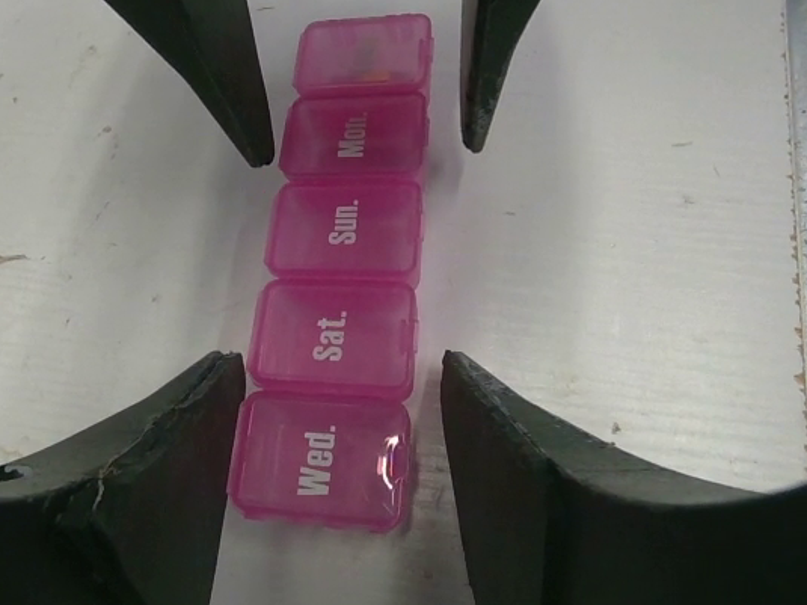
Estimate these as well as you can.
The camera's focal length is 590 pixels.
From end to end, how long is the pink translucent pill-box strip at (323, 462)? Roughly is fine.

It comes to about 39 mm.

To pick up the pink translucent pill-box strip at (323, 462), how wide is it across? Roughly is fine.

Something like 27 mm.

What is the distance between the camera and the pink translucent pill-box strip at (323, 462)? Roughly is fine.

Its depth is about 129 mm.

